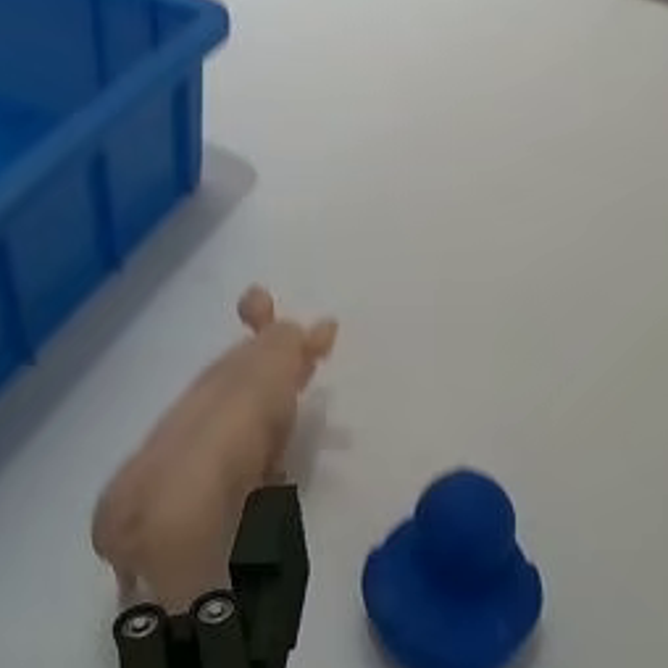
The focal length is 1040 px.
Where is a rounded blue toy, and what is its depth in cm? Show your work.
Position in the image: (451, 587)
Edges: (396, 658), (515, 518)
Apparent size = sqrt((515 - 396)^2 + (658 - 518)^2) = 184 px
Real size ≈ 4.6 cm
Distance from the camera = focal length * real size / apparent size = 1040 * 4.6 / 184 = 26.0 cm
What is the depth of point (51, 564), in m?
0.28
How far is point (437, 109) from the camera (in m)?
0.47
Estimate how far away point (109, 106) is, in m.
0.31
